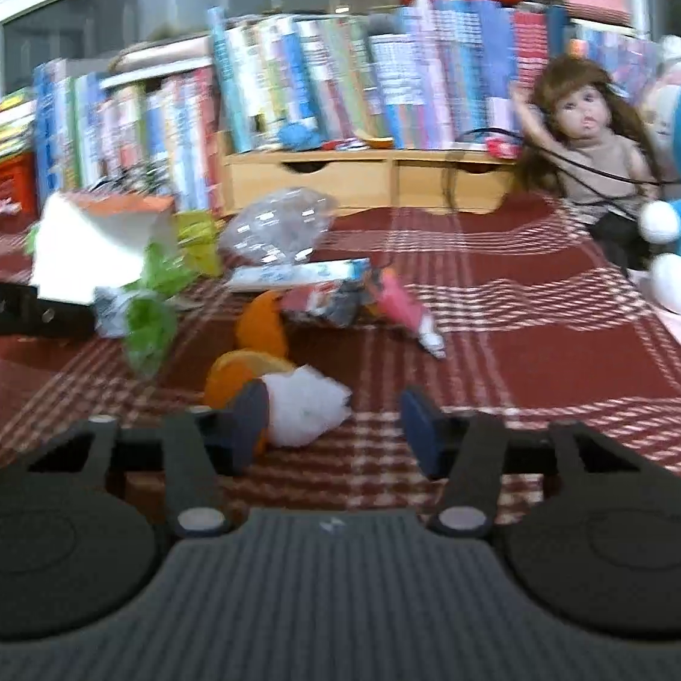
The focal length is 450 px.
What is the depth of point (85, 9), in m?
0.815
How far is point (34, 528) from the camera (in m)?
0.045
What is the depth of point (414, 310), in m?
0.271
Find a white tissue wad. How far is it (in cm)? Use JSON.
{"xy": [310, 405], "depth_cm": 19.0}
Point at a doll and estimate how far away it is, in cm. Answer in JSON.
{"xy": [587, 125], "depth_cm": 43.8}
